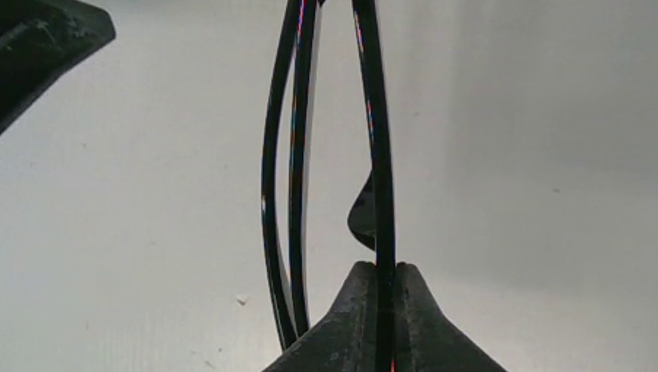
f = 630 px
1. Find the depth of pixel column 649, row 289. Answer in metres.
That's 0.229 metres.
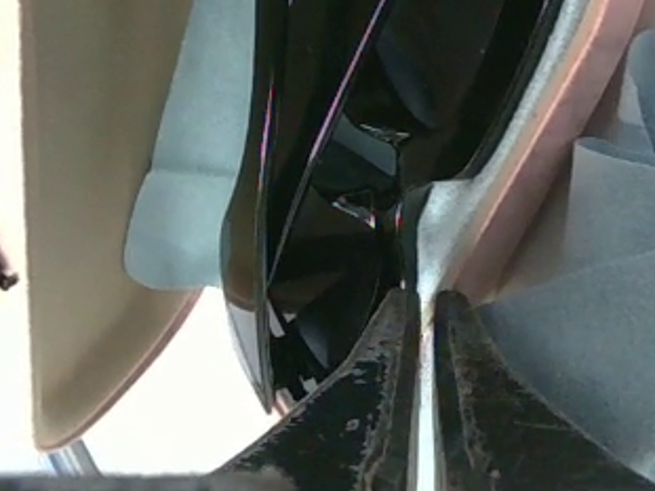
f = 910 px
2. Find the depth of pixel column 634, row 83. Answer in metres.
That's 0.113 metres.
